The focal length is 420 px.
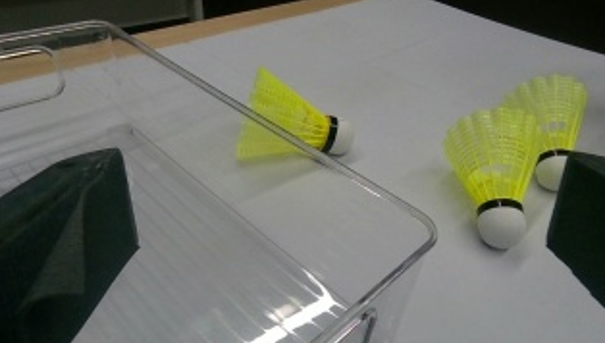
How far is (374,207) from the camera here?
0.16 meters

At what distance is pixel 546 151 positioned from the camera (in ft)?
0.95

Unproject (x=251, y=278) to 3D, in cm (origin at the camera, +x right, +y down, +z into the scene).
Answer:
(-2.6, 5.5, 21.5)

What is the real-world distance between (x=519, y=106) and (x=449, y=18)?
35.2 cm

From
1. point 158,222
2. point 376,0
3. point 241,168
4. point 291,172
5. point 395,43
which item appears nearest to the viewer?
point 291,172

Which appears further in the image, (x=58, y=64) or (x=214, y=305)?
(x=58, y=64)

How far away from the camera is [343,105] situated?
14.72 inches

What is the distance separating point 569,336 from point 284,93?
8.45 inches

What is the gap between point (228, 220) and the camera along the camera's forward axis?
0.25 metres

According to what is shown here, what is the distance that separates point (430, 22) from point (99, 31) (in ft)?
1.50

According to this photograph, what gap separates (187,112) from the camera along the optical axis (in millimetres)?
240

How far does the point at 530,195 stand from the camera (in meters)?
0.29

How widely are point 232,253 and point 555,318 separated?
0.567ft

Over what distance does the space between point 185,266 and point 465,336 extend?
145 millimetres

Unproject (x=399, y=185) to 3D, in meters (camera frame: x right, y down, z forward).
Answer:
(0.067, 0.010, 0.286)

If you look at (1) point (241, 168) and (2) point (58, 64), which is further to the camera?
(2) point (58, 64)

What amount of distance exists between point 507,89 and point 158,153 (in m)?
0.34

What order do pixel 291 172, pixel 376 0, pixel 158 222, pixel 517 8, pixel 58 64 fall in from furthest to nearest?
pixel 517 8, pixel 376 0, pixel 58 64, pixel 158 222, pixel 291 172

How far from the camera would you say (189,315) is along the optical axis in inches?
7.72

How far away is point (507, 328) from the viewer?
0.20 meters

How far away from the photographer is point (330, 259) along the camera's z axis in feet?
0.65

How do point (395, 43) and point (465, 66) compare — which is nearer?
point (465, 66)

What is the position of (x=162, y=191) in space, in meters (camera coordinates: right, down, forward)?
(-0.087, 0.013, 0.266)
